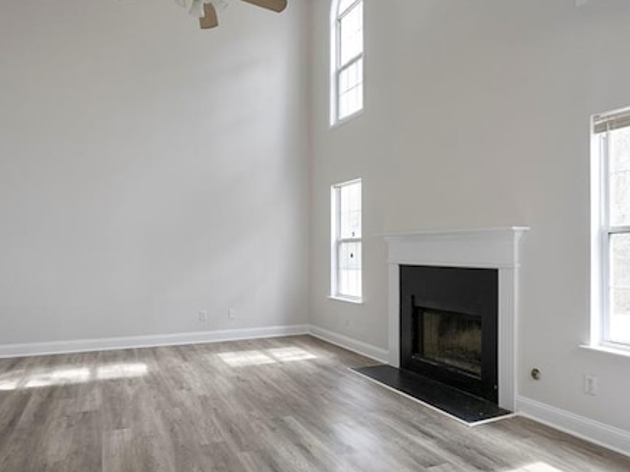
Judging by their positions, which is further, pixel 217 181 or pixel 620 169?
pixel 217 181

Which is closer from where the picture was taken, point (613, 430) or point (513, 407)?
point (613, 430)

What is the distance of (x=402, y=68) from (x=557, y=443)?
3.56 meters

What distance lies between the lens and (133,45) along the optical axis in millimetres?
5535

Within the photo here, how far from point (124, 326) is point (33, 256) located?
4.33 ft

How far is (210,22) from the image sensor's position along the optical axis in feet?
13.8

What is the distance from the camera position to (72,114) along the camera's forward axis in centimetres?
522

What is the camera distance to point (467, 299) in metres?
3.71

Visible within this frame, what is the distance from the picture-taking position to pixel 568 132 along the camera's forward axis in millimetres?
2971

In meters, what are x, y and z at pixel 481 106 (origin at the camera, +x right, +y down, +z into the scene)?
(1.32, -1.03, 3.63)

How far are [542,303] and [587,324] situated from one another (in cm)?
32

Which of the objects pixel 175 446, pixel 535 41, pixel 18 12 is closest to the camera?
pixel 175 446

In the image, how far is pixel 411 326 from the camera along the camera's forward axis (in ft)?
14.2

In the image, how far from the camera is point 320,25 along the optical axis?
6.30 metres

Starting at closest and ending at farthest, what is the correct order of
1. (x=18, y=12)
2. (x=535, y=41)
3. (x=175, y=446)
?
(x=175, y=446) < (x=535, y=41) < (x=18, y=12)

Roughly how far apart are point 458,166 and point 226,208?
10.5 ft

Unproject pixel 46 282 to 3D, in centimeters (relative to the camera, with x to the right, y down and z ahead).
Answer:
(-314, 55, 502)

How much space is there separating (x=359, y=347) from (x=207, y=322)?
2.04 meters

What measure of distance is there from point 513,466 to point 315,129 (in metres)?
4.95

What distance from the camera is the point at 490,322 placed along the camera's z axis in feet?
11.4

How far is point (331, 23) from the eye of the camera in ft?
19.7

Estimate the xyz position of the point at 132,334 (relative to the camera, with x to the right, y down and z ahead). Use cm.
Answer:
(-228, 123, 535)
